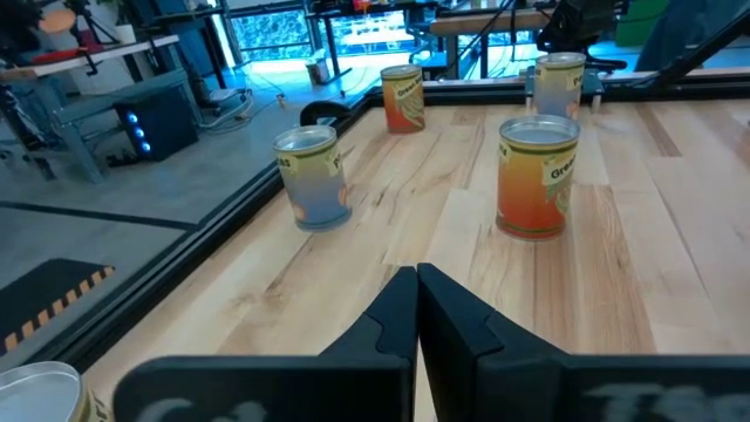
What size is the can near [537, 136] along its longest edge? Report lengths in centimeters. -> 11.3 centimeters
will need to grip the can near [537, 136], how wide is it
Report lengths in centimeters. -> 6.1 centimeters
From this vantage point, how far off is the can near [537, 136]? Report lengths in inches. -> 12.6 inches
